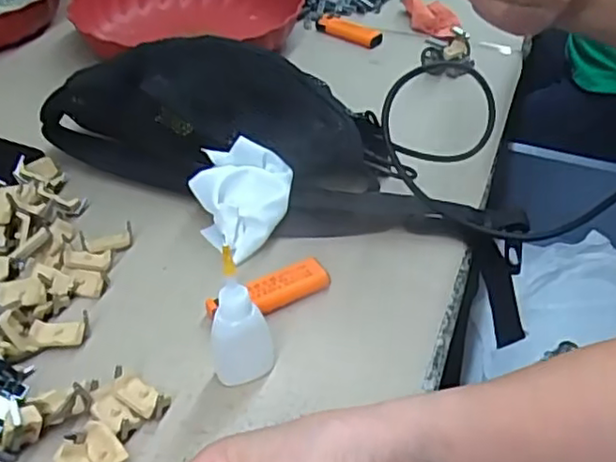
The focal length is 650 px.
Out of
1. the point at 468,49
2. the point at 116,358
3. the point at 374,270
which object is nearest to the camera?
the point at 116,358

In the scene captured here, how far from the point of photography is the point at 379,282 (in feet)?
1.453

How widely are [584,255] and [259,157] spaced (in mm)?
519

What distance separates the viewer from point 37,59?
2.414 ft

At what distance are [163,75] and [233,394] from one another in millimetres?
256

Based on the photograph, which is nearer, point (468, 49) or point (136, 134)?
point (136, 134)

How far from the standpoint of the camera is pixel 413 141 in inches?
22.94

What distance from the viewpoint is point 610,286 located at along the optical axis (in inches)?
31.40

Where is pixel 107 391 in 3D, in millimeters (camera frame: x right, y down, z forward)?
(-113, 90, 365)

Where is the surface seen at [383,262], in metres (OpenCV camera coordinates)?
(0.053, 0.022, 0.455)

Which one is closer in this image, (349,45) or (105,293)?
(105,293)

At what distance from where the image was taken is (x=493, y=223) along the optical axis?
18.33 inches

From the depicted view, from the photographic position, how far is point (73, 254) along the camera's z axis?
0.445 metres

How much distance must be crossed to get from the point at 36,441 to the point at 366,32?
1.803 feet

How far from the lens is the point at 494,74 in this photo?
28.92 inches

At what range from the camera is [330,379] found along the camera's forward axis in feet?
1.251

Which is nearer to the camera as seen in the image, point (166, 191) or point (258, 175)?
point (258, 175)

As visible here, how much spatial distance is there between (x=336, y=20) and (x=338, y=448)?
592mm

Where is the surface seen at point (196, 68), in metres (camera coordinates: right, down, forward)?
(-0.087, -0.127, 0.505)

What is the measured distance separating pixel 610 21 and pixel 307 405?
0.474 meters

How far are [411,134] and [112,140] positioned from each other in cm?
25.7

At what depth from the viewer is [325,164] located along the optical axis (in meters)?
0.497

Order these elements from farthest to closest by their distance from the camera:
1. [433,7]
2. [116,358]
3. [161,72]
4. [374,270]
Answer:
[433,7]
[161,72]
[374,270]
[116,358]
